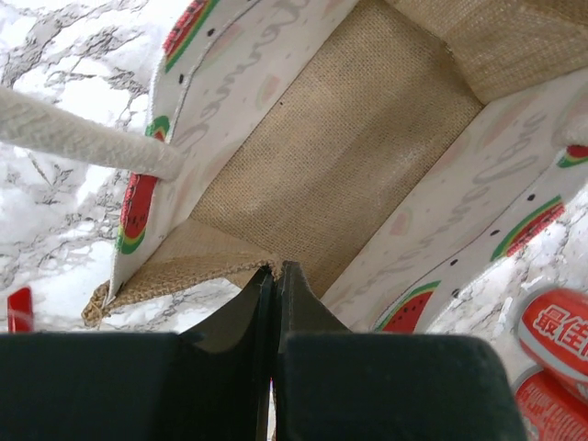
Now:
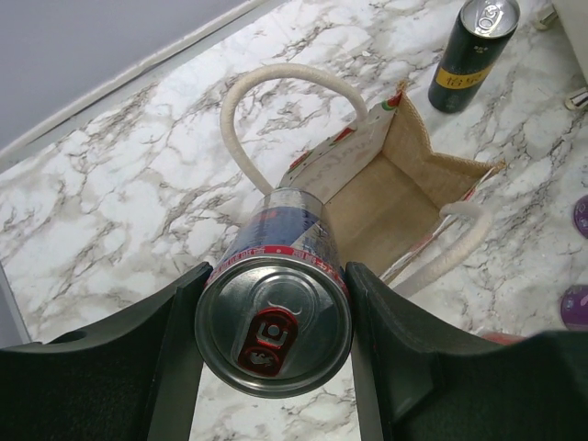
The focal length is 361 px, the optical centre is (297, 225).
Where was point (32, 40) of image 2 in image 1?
out of view
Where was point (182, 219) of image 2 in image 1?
[37, 78]
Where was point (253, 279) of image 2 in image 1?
out of view
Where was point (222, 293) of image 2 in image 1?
moved
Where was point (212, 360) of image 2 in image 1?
moved
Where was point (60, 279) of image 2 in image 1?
out of view
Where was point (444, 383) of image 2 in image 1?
on the gripper
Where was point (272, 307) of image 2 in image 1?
moved
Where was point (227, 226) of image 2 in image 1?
[132, 95]
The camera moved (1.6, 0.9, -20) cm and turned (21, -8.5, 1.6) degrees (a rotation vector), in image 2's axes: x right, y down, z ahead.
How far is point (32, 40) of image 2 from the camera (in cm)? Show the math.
Same point in image 1: out of view, so can't triangulate
Estimated depth ≈ 44.5 cm
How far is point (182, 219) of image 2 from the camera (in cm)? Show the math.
Same point in image 1: (37, 78)
Lens distortion: small
With the camera's turn undone = (37, 78) rotated by (-21, 8.5, -1.6) degrees = (123, 229)
Disparity in x = 123 - 182 = -59 px
Pixels from centre = 123 - 297 = -174 px
Depth = (focal length × move right - pixels from centre × move ahead) / disparity = (361 × 1.6 - (-174) × (-20)) / (-59) = (577.6 - 3480) / (-59) = -2902.4 / (-59) = 49.2 cm
